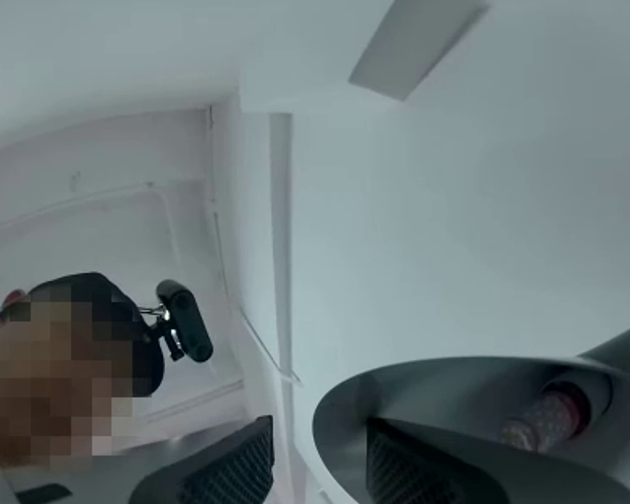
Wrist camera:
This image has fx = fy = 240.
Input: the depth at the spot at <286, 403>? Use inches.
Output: The spot at <286, 403> sits about 50.9 inches away.
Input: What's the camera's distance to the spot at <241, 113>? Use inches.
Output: About 37.4 inches.
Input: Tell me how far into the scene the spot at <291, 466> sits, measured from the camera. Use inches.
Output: Looks like 66.9 inches.
